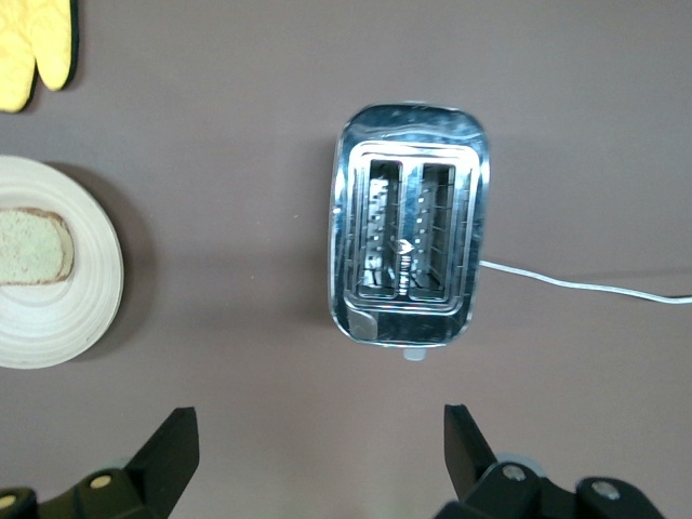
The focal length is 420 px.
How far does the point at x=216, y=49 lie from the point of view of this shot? 56.2 cm.
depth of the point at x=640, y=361 61.7 cm.
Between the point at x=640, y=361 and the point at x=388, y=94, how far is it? 53.7 cm.
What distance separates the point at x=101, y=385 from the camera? 64.8 cm.
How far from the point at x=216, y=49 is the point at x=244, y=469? 62.9 cm.
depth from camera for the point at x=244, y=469 66.4 cm.
